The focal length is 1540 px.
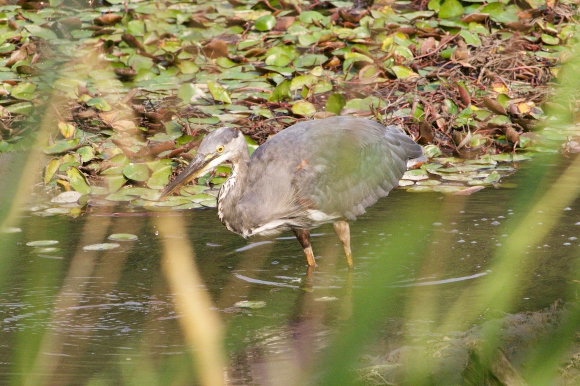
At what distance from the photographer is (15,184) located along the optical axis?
3.34m

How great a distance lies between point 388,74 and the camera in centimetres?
1465

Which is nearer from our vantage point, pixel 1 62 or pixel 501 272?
pixel 501 272

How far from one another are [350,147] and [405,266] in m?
0.46

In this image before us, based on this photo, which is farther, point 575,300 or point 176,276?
point 176,276

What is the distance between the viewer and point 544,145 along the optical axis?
343 centimetres

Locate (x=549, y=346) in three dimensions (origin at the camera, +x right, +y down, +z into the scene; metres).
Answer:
(0.38, 0.22, 2.24)

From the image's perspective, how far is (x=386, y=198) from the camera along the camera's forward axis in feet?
38.1

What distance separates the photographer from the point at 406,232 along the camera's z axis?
2.30 metres

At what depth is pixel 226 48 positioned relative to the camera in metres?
16.0

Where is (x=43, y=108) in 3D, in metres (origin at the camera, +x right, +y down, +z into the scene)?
(-0.45, -0.15, 2.79)

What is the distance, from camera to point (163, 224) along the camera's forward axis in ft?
35.8

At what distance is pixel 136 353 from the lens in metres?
7.29

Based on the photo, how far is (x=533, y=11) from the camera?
17031 millimetres

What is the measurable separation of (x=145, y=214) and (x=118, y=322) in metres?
3.03

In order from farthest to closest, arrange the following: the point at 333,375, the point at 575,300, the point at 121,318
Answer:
the point at 121,318 > the point at 575,300 > the point at 333,375

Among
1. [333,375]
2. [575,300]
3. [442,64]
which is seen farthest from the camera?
[442,64]

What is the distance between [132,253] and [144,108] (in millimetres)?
3801

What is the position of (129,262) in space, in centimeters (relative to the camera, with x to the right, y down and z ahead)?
(-102, 44, 980)

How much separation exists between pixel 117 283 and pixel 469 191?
3173 millimetres

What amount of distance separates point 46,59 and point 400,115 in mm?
11245

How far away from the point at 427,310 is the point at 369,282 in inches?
115
